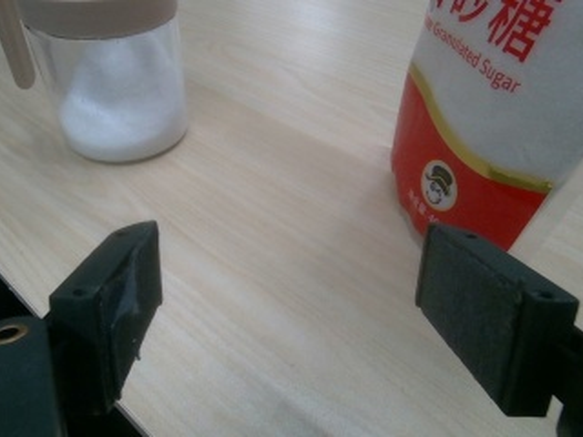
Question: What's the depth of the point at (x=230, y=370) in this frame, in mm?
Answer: 150 mm

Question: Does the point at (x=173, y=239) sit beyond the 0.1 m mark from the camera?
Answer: yes

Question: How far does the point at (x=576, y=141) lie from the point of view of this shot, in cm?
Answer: 13.3 cm

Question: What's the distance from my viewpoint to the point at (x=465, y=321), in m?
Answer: 0.088 m

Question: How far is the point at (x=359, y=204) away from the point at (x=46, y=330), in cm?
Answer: 18.4 cm

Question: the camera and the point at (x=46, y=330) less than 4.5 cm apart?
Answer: no

